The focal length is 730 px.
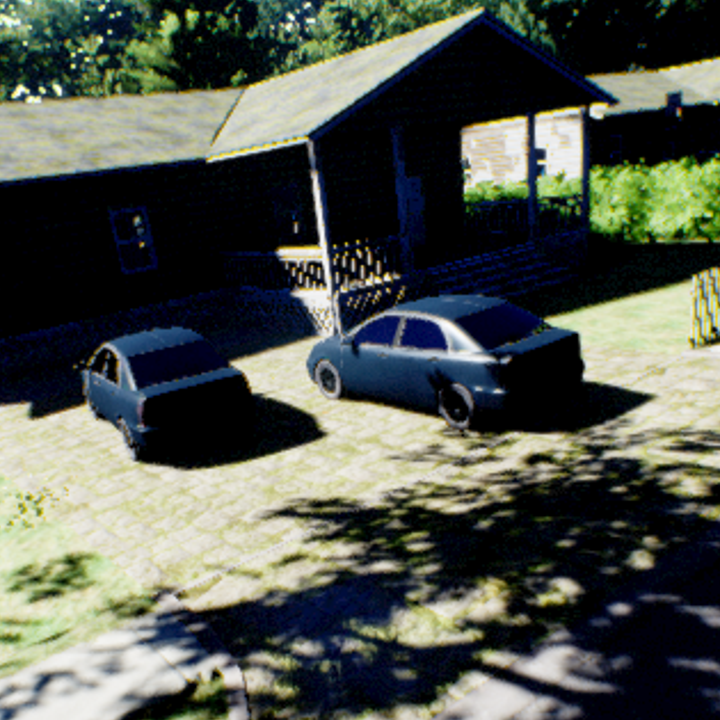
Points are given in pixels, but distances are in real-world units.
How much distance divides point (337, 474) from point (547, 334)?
3.63 meters

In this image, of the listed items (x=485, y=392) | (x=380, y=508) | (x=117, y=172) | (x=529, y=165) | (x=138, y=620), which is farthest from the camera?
(x=529, y=165)

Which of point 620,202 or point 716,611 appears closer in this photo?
point 716,611

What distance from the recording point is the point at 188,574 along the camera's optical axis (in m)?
7.36

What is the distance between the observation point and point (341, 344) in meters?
12.1

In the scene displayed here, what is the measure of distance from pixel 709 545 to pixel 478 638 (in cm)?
257

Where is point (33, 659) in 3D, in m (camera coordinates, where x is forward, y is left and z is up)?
(5.97, 2.88, -2.64)

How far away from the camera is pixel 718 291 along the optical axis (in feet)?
43.9

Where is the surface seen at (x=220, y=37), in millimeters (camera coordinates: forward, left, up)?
(61665, 11149, 24619)

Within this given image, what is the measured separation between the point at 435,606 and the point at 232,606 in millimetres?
1911

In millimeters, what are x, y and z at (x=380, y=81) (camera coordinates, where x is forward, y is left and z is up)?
(17367, -396, 5968)

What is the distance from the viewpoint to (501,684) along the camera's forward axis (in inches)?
204

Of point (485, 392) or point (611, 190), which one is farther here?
point (611, 190)

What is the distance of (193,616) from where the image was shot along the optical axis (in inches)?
252

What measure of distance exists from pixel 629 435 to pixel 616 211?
1988cm

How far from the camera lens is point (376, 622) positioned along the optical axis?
6.06m

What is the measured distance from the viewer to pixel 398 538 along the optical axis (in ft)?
24.8

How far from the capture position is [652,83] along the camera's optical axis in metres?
45.4

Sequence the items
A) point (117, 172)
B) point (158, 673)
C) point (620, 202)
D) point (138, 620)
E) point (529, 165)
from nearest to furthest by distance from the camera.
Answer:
point (158, 673), point (138, 620), point (117, 172), point (529, 165), point (620, 202)

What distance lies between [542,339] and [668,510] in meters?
3.54

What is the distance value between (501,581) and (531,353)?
14.0 ft

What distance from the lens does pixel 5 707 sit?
17.6 ft

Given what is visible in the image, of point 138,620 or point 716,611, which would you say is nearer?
point 716,611
